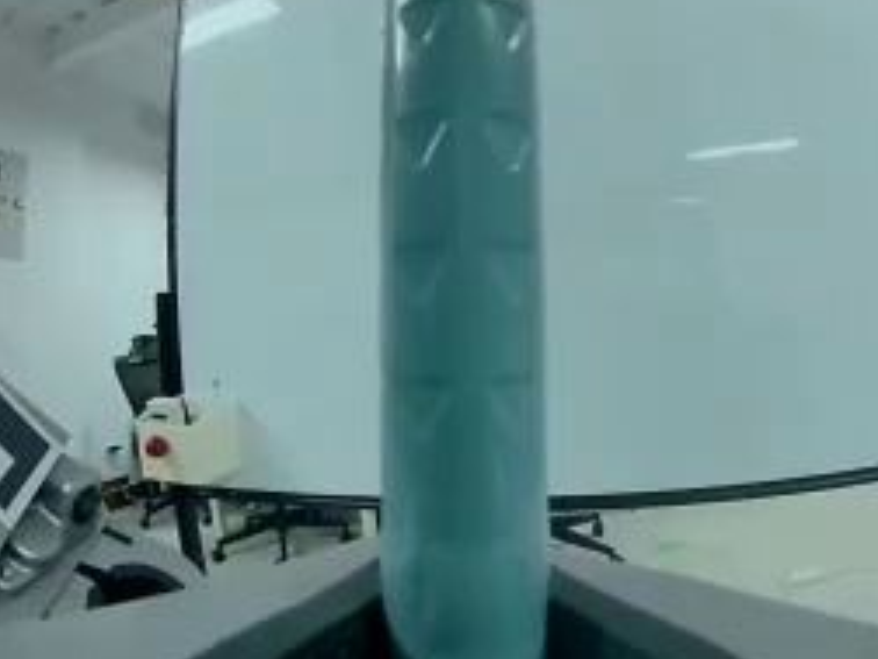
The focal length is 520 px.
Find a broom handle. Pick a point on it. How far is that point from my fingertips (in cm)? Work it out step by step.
Where the fingertips would meet: at (444, 525), depth ~ 10.7 cm
Broom handle: at (458, 336), depth ~ 6.9 cm
Forward = object depth - fingertip depth = 6.9 - 10.7 = -3.8 cm
Right of the fingertips ~ 0.5 cm
Down from the fingertips ~ -4.5 cm
Distance = sqrt(forward**2 + right**2 + down**2) = sqrt((-3.8)**2 + 0.5**2 + (-4.5)**2) = 5.9 cm
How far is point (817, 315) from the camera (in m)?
0.525
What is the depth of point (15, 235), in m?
2.159
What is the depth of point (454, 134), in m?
0.069
